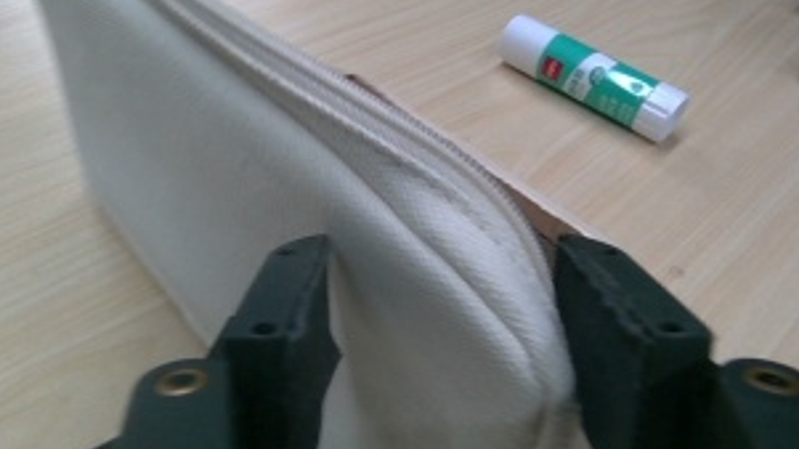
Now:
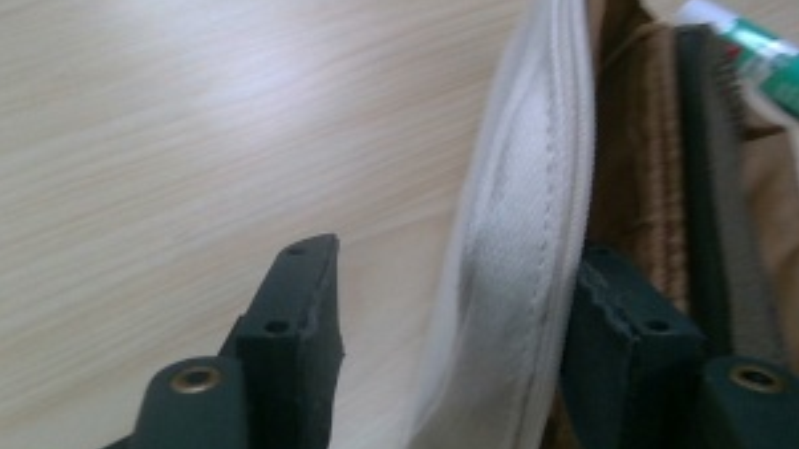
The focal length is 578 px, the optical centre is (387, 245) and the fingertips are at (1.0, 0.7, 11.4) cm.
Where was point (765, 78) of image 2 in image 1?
[587, 92]
